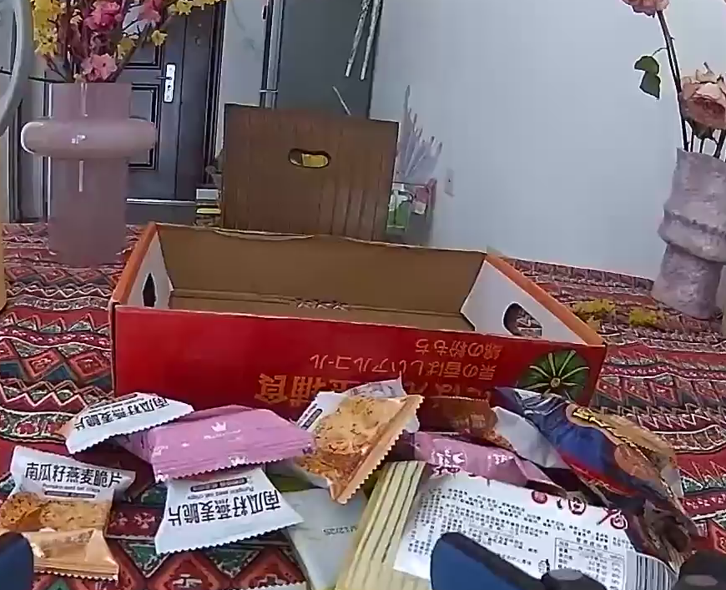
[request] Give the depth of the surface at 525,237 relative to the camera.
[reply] around 66.3 inches
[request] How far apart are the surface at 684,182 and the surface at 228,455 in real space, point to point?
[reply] around 32.8 inches
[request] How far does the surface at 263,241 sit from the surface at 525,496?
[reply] around 14.7 inches
